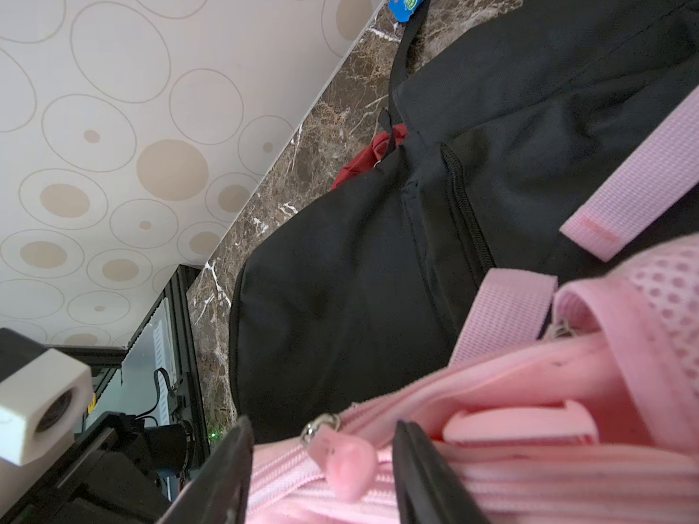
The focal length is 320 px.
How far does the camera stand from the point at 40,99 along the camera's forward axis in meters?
0.356

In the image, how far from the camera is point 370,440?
0.322 feet

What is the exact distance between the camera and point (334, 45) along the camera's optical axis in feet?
1.556

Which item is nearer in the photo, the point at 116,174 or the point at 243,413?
the point at 243,413

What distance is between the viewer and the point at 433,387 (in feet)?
0.324

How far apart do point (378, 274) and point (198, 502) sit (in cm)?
18.8

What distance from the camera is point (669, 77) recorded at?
16.2cm

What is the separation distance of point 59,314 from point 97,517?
61.7 cm

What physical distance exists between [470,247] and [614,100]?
0.098 meters

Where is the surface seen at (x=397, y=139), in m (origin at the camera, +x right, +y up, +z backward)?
(0.039, 0.096, -0.269)

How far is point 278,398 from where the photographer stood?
24.3cm

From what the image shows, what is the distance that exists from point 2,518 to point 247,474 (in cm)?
14.9

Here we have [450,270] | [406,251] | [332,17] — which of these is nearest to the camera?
[450,270]

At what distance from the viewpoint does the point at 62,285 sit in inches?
20.99

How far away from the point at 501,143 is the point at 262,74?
15.11 inches

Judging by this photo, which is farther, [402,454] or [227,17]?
[227,17]

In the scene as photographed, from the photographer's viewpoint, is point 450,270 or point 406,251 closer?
point 450,270

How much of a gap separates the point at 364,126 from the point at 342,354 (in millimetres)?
252

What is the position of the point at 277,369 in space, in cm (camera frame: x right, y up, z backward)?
(-5.8, -8.0, -24.8)

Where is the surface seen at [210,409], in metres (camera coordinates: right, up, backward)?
(-0.204, -0.203, -0.450)

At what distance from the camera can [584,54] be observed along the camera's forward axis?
186 millimetres

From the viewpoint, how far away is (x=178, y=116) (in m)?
0.441

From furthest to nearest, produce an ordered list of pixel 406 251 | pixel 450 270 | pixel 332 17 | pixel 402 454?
pixel 332 17 → pixel 406 251 → pixel 450 270 → pixel 402 454
